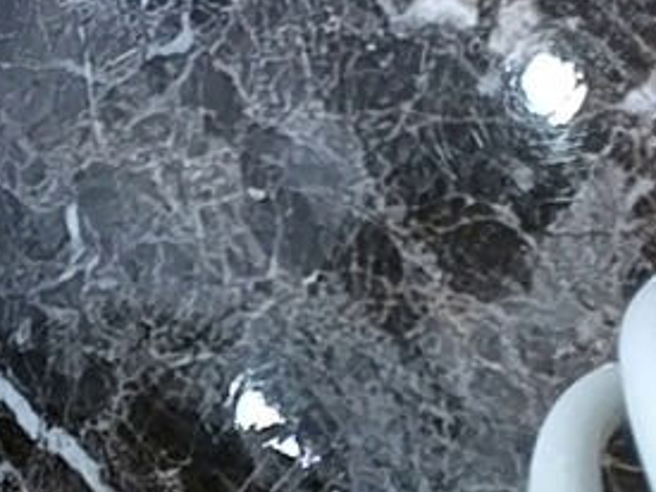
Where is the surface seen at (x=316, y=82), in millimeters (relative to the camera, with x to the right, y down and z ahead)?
(-2, -25, 123)

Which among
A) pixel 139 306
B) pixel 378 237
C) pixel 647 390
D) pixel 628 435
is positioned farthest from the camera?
pixel 139 306

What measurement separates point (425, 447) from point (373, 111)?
0.155 feet

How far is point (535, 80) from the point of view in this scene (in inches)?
4.03

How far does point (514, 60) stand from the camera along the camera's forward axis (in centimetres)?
10.5

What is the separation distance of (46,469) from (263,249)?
0.217 ft

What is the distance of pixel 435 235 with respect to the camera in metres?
0.108

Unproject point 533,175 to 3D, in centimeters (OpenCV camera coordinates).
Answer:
(2.6, -0.9, 10.1)

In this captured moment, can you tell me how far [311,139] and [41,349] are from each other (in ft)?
0.238

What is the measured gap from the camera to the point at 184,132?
0.452ft

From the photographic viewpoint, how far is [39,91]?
166 millimetres

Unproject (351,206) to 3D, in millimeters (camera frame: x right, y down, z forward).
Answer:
(3, -6, 116)

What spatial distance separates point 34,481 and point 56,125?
0.073m

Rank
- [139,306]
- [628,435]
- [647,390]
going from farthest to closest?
[139,306]
[628,435]
[647,390]

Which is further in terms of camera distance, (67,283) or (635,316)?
(67,283)

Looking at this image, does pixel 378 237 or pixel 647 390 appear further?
pixel 378 237

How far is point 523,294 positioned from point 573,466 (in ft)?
0.114

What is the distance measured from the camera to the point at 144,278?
13.9 centimetres

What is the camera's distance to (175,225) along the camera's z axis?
0.448 ft

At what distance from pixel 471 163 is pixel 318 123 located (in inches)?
1.04

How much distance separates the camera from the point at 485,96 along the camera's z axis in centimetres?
10.6

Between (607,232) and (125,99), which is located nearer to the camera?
(607,232)

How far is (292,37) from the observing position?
0.127 m
